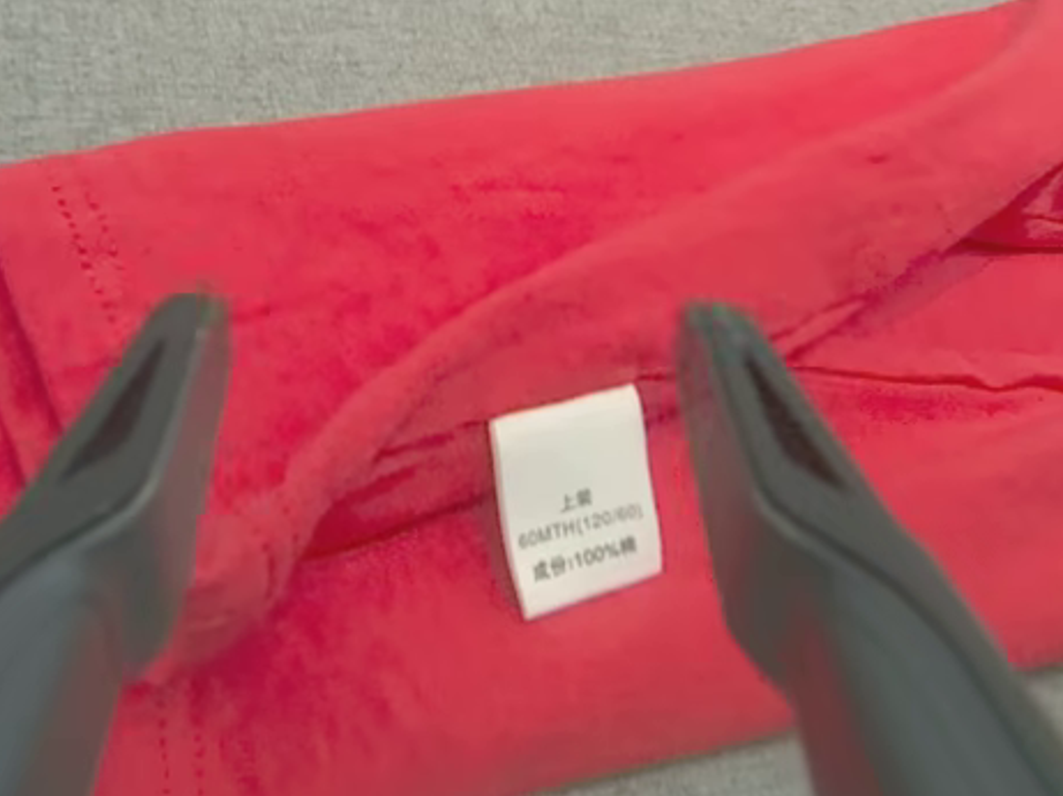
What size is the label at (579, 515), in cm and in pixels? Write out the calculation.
True span ≈ 3.0 cm
Endpoints: (557, 405), (595, 595)
Span in pixels = √((595 - 557)² + (595 - 405)²) = 194 px
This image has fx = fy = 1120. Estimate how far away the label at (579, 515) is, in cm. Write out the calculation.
Depth = focal length × true span / span in pixels = 1120 × 3.0 / 194 = 17.3 cm
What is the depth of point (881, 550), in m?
0.076
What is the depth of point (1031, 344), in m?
0.244
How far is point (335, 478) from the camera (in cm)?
15.4
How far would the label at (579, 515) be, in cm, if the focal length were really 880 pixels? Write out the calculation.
Depth = focal length × true span / span in pixels = 880 × 3.0 / 194 = 13.6 cm
